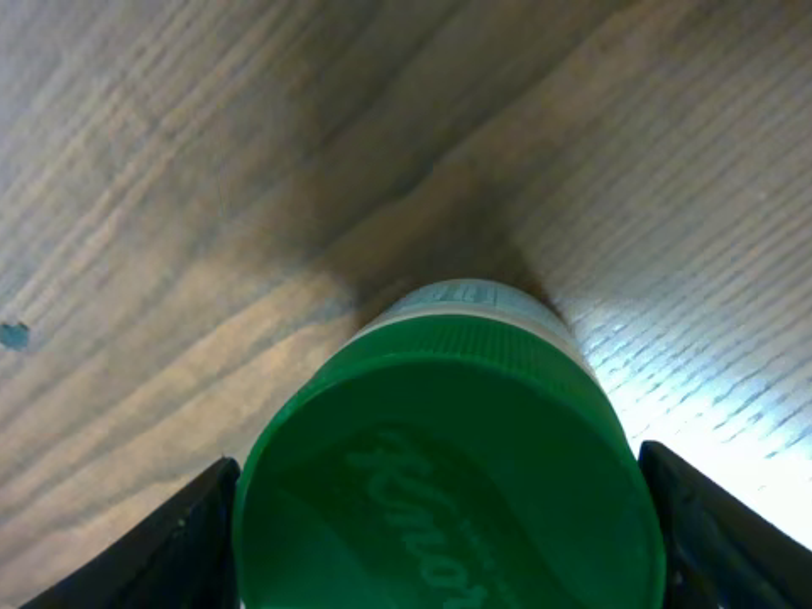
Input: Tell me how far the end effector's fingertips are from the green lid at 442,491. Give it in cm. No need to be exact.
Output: 2 cm.
